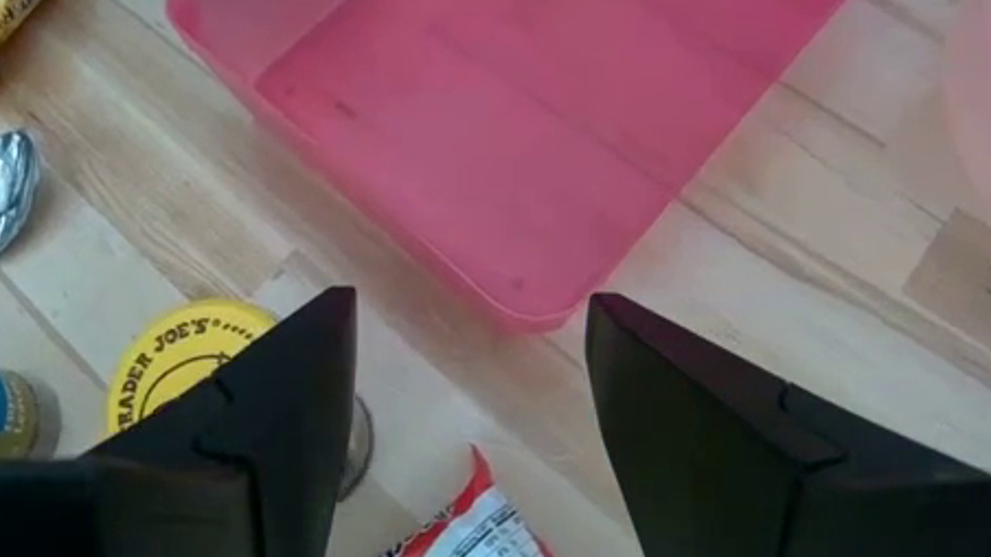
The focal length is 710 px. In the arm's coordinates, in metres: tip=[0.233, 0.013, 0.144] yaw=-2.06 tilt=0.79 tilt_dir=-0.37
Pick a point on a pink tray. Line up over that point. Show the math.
Pink tray: at (511, 7)
Where the gripper would land: (489, 433)
Offset right in the image ≈ 0.018 m
Offset up in the image ≈ 0.184 m
Image right, in the arm's axes = (cos(yaw), sin(yaw)) = (cos(-2.06), sin(-2.06)) = (-0.470, -0.883)
Image up, in the arm's axes = (-sin(yaw), cos(yaw)) = (0.883, -0.470)
Move = offset right × image right + offset up × image up = 0.018 × (-0.470, -0.883) + 0.184 × (0.883, -0.470) = (0.154, -0.102) m
Target = tip + move = (0.233, 0.013) + (0.154, -0.102) = (0.387, -0.089) m
Distance to move = √(0.154² + (-0.102)²) = 0.185 m
Already lined up (within 0.02 m)? 0.185 ≥ 0.02, so no
